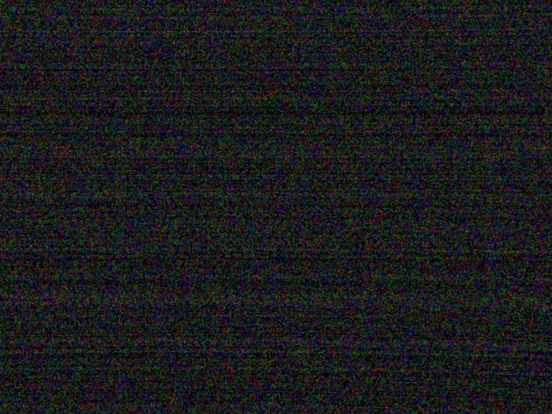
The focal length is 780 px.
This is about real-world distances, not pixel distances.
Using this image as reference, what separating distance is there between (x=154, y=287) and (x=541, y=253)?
6234mm

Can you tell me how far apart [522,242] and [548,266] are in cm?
195

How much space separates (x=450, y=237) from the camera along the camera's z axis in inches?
514

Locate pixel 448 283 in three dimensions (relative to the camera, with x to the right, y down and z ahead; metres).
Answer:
(1.88, 0.79, 9.13)

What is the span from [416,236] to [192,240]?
3.80 meters

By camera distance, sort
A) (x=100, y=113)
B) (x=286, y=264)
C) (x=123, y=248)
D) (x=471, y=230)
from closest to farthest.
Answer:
(x=286, y=264) < (x=123, y=248) < (x=471, y=230) < (x=100, y=113)

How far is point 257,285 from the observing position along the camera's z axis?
8595 mm

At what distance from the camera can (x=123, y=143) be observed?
101 ft

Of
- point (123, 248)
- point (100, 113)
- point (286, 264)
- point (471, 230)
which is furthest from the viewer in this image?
point (100, 113)

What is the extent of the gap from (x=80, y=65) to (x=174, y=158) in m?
35.0

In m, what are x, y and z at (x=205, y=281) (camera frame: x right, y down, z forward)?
(-0.81, 0.80, 8.82)

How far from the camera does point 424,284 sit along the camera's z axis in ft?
29.3

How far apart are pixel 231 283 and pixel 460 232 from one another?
564 centimetres

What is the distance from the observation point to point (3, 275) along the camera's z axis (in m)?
8.98

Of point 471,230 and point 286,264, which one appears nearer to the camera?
point 286,264

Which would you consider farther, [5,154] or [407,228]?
[5,154]

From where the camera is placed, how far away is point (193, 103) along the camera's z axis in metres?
50.7

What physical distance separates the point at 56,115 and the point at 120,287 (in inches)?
2110

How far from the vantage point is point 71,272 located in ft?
30.5

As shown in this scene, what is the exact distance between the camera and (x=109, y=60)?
192 ft

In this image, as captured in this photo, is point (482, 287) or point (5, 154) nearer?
point (482, 287)

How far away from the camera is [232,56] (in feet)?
175

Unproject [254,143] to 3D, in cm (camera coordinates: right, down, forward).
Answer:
(-67, -179, 2294)
